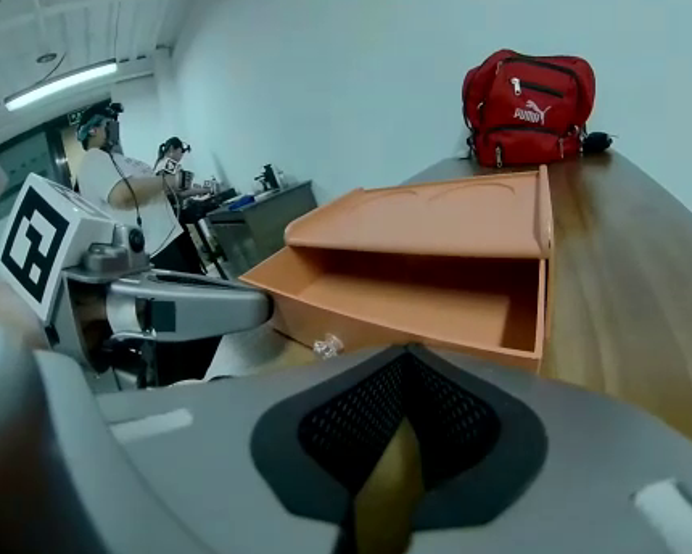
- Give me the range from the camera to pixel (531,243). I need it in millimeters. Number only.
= 114
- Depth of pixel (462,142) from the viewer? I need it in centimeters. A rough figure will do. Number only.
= 72
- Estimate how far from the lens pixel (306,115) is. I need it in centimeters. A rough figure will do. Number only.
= 115
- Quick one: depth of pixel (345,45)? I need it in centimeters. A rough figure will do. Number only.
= 79
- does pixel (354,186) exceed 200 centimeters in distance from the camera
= Nope.
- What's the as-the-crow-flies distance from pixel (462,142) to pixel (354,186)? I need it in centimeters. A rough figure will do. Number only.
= 61
